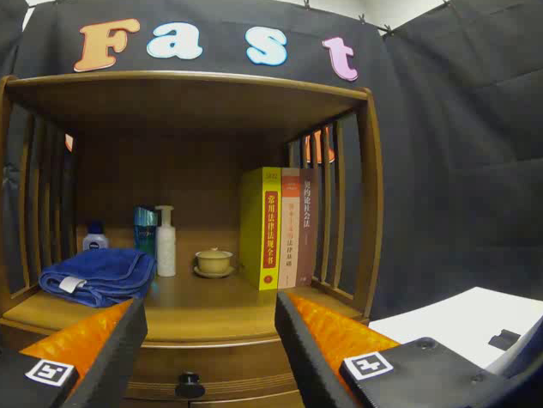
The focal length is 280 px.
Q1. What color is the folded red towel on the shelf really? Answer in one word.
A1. Blue

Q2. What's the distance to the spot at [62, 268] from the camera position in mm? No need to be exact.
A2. 388 mm or so.

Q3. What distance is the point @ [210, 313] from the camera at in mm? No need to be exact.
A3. About 422 mm from the camera.

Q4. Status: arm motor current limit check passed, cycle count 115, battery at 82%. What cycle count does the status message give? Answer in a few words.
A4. 115 cycles

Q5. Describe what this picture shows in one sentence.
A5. A wooden cabinet shelf holds a folded blue towel, some bottles, a small lidded bowl and a few thick books, with the word "Fast" in colorful letters above it and a gripper's two fingers in front.

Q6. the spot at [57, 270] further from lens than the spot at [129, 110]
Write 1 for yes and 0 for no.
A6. 0

